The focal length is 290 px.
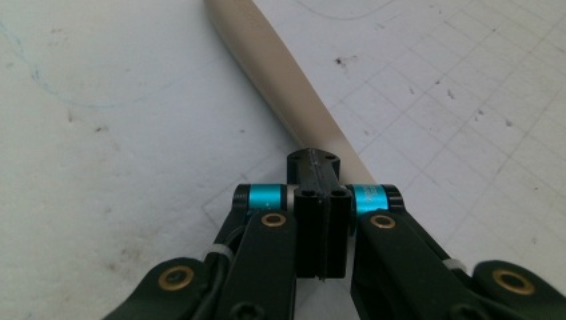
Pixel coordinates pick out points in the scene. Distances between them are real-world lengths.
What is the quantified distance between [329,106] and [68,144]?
4.32 inches

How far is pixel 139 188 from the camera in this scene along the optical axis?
10.8cm

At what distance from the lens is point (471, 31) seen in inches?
6.78

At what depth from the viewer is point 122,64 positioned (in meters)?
0.135

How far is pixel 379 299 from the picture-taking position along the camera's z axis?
64 mm

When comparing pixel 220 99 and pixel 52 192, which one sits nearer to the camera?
pixel 52 192

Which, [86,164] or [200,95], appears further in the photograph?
[200,95]

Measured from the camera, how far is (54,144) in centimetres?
11.3

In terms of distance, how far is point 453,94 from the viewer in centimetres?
14.7

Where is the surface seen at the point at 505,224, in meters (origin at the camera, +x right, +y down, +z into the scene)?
(0.089, 0.026, 0.116)

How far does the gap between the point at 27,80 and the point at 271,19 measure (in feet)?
0.389

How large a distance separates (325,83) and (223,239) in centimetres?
9.9

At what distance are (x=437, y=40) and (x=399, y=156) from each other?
0.086m

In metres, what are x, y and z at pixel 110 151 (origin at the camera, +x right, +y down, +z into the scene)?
(-0.068, -0.003, 0.114)

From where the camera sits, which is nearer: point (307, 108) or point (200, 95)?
point (307, 108)

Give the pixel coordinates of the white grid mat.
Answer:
(100, 134)

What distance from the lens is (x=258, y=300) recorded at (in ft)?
0.151

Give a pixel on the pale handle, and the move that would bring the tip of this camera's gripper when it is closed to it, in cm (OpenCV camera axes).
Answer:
[280,74], offset (-1.0, -4.0, -0.4)

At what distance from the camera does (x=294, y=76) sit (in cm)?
11.0
